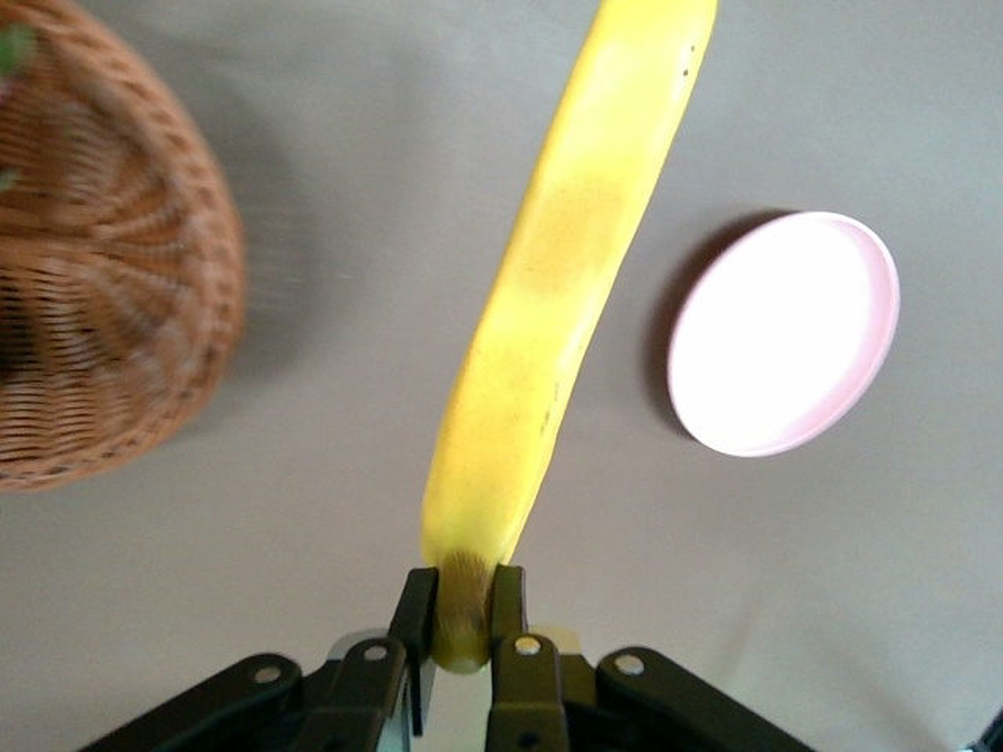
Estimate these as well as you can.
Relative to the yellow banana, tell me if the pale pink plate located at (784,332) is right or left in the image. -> right
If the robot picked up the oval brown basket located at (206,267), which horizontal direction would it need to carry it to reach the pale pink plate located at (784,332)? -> right
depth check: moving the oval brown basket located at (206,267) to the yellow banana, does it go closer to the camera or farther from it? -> closer
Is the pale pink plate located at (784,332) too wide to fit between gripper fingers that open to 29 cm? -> Nope
